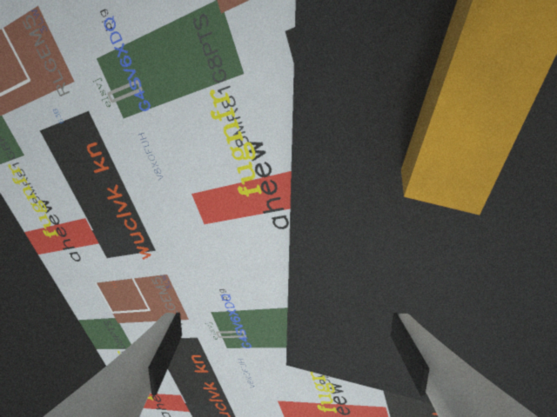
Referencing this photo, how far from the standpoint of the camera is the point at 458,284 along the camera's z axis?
0.850 ft

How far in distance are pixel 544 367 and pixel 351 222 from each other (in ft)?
0.64

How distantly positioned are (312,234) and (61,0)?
0.910ft

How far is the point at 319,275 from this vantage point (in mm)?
294

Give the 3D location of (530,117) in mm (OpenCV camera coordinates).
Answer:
(154, -56, 202)

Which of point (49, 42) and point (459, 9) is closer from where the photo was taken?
point (459, 9)

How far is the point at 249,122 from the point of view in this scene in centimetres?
25.9

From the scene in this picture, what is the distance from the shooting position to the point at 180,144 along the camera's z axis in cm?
28.5

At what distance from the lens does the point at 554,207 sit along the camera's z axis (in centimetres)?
21.8

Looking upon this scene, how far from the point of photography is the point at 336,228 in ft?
0.89

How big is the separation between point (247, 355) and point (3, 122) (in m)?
0.35

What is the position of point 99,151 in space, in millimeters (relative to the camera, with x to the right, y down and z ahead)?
(-170, -54, 314)

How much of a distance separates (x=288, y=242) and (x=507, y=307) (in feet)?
0.59

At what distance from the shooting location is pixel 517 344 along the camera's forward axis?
265 millimetres

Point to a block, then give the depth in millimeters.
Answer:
(479, 99), 162 millimeters

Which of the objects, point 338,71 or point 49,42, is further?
point 49,42

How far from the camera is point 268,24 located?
22.7 centimetres

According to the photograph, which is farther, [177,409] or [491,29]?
[177,409]
